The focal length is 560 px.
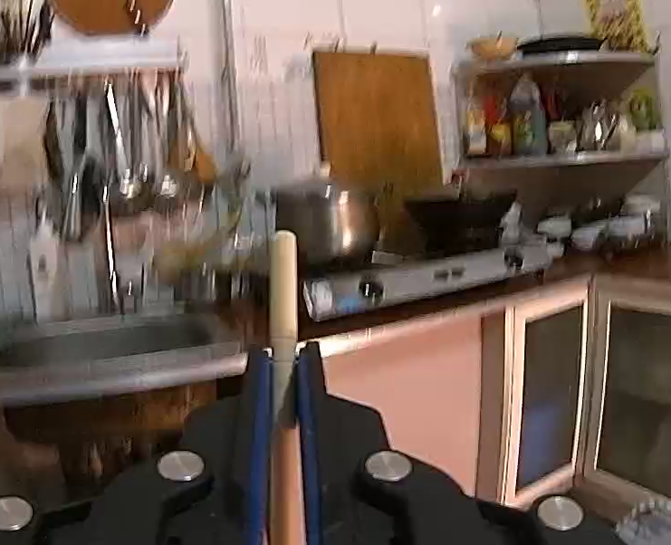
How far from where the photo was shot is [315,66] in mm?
1583

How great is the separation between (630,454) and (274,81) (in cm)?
148.9

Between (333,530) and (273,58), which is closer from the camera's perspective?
(333,530)

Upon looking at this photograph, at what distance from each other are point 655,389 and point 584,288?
1.129 ft

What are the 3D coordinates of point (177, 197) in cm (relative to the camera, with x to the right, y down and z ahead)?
(-40.0, -18.7, 136.5)

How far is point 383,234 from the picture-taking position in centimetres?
156.3

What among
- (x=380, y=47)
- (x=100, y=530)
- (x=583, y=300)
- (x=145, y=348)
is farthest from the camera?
(x=380, y=47)

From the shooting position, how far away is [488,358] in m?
1.33

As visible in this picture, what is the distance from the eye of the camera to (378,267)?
1.23m

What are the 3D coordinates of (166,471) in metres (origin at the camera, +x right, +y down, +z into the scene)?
(-0.024, 0.030, 0.077)

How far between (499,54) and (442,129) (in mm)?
325

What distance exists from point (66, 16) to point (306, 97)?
2.400 feet

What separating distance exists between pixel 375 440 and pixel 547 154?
1.85 metres

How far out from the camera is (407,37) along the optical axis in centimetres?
173.8

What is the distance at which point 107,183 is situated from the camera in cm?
124.9

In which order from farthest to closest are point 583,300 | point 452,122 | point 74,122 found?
1. point 452,122
2. point 583,300
3. point 74,122

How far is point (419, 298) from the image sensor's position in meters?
1.21

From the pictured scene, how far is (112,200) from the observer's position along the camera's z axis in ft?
4.11

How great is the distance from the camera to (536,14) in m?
2.02

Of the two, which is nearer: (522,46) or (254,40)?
(254,40)

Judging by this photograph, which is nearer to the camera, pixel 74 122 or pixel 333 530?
pixel 333 530

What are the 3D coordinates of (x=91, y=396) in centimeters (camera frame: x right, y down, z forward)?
(-39.5, 21.3, 84.0)

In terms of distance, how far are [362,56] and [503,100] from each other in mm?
538
